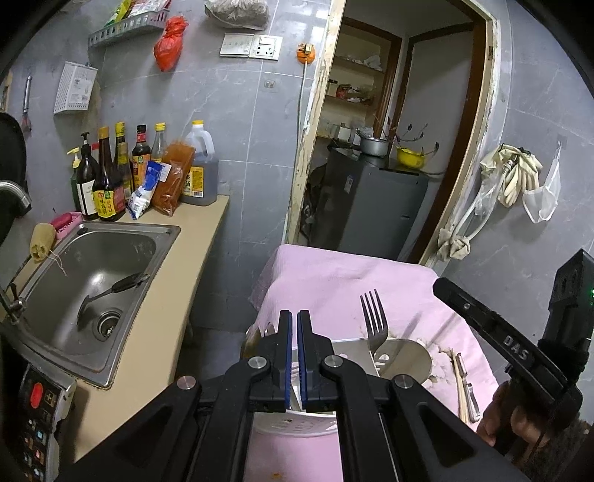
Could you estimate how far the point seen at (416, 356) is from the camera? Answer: 0.208 metres.
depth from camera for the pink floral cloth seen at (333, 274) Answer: 0.477 metres.
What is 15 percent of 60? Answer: It's 9.
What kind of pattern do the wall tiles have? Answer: The grey tiles have a marbled, veined pattern.
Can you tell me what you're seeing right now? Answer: I see a small tiled kitchen with a sink and bottles on a counter to the left, a cloth-covered table holding utensils in front of me, and a doorway behind it.
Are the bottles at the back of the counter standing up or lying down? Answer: They are standing upright.
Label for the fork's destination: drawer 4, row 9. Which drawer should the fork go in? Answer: Drawer 4.
